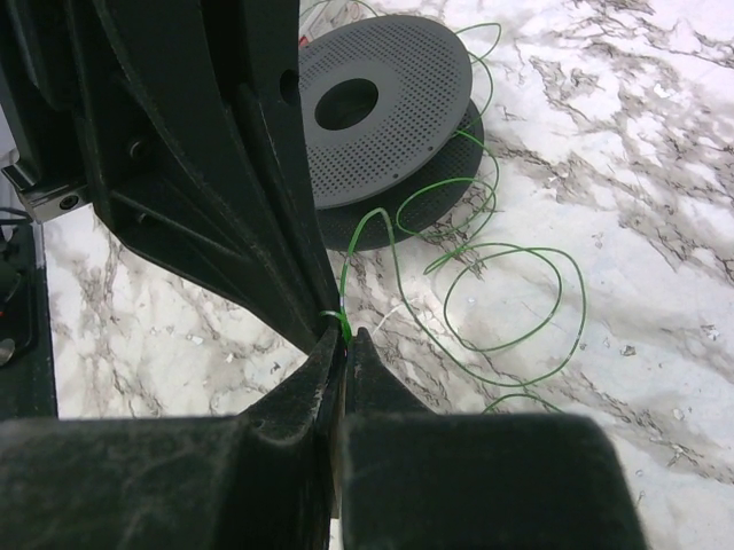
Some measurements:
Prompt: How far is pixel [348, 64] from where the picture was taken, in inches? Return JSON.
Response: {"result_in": 14.8}

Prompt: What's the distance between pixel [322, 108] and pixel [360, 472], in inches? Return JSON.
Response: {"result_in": 14.8}

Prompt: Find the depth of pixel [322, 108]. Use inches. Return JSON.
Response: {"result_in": 14.6}

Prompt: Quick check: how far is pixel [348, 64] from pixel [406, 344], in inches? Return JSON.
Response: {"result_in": 9.4}

